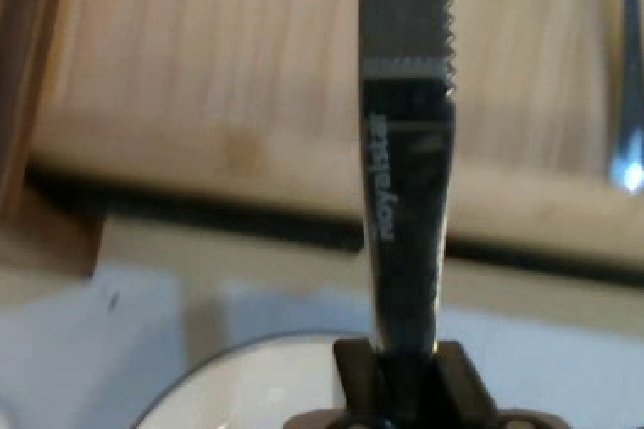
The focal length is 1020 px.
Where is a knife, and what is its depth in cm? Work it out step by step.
Position in the image: (405, 36)
Opposite edges: (360, 106), (453, 106)
Apparent span = 453 - 360 = 93 px
True span ≈ 1.4 cm
Depth = focal length × true span / apparent span = 1020 × 1.4 / 93 = 15.4 cm
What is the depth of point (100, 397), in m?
0.429
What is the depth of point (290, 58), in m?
0.423
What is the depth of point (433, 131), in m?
0.156
